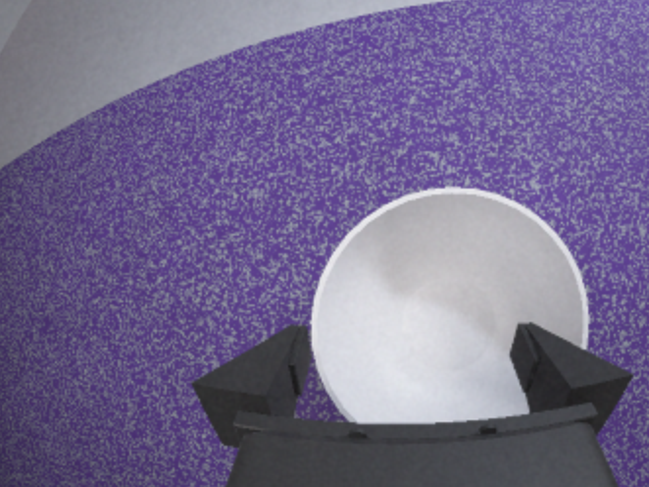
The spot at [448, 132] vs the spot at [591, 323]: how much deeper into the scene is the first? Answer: 5.2 centimetres
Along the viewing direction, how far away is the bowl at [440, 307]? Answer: 19.8 centimetres
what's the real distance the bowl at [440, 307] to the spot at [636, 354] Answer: 13.9 centimetres
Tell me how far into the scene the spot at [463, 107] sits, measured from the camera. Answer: 22.1 centimetres
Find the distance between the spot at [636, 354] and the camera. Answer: 15.4 centimetres
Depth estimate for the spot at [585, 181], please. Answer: 18.6 centimetres
